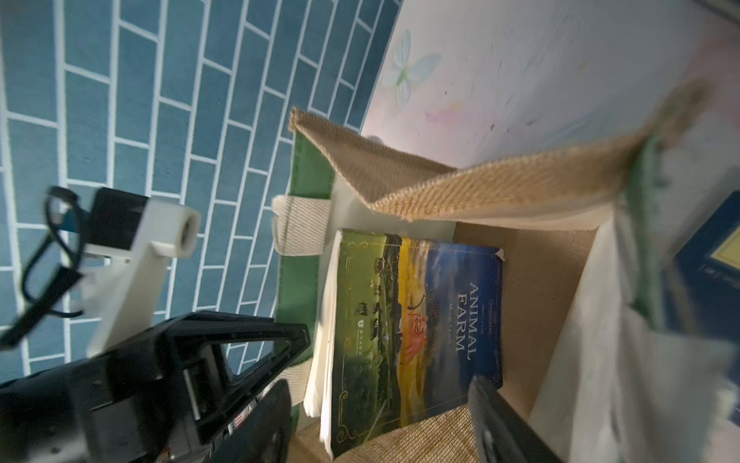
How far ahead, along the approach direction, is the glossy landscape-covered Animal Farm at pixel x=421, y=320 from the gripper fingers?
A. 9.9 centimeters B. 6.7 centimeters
A
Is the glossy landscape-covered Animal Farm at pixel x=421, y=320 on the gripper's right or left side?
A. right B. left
A
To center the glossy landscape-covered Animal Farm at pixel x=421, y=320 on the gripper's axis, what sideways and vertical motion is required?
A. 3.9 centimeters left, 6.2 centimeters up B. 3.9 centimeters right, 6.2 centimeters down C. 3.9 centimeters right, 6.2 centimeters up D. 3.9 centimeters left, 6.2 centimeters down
B
